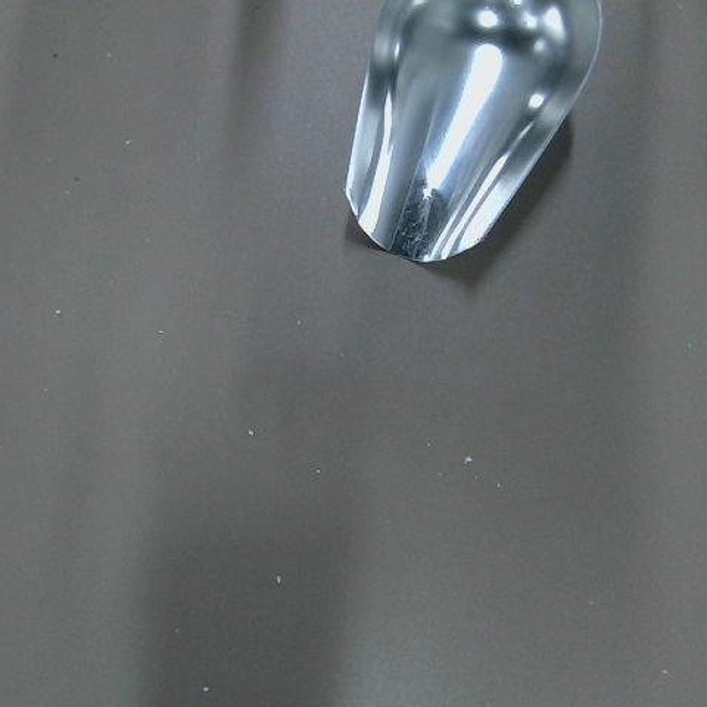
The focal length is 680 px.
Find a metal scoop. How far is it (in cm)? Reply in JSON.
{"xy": [475, 81], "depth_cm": 31.7}
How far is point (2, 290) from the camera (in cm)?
35.6
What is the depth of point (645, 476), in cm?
30.7
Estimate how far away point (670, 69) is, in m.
0.33
